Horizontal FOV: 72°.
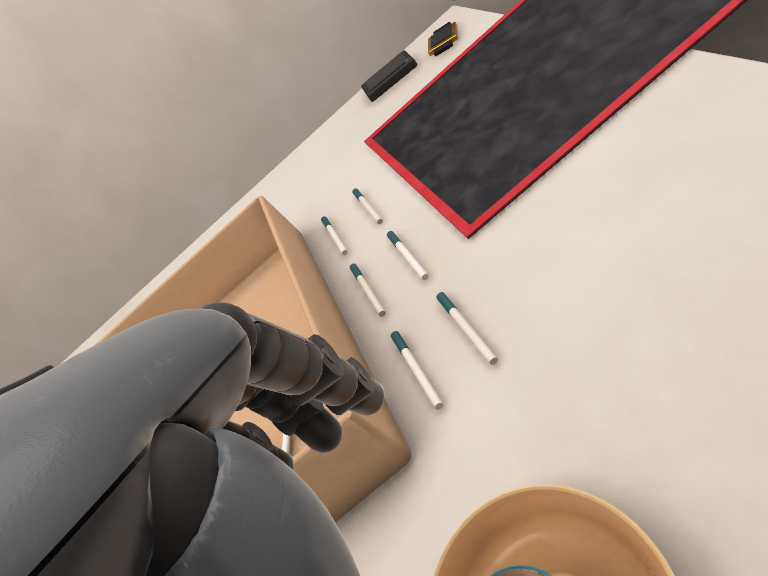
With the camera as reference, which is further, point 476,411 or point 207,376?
point 476,411

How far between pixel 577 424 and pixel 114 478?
1.511ft

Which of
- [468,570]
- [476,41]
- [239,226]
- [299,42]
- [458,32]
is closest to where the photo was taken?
[468,570]

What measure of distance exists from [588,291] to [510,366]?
11.1 cm

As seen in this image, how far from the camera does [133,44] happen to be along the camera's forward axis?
1928 mm

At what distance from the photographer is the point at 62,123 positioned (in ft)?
6.491

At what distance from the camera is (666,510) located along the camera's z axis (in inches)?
15.40

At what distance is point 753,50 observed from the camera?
1.604m

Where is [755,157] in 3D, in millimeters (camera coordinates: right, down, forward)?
(366, -129, 521)

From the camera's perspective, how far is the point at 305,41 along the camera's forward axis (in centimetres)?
211.9

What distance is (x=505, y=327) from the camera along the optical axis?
0.578 metres

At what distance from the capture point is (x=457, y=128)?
871mm

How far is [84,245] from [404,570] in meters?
2.212

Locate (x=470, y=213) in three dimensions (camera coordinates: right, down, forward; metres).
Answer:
(0.118, -0.102, 0.722)

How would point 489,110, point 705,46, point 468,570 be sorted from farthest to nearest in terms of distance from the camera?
point 705,46, point 489,110, point 468,570

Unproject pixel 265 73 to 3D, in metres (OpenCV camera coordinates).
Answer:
(-0.477, -0.863, 2.129)

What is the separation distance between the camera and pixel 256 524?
0.080 m

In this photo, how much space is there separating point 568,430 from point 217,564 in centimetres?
44.5

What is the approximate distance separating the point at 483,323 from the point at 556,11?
0.626m

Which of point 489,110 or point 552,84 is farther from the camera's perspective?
point 489,110

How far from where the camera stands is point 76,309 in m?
2.360

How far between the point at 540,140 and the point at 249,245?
20.60 inches

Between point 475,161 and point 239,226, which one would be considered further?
point 239,226
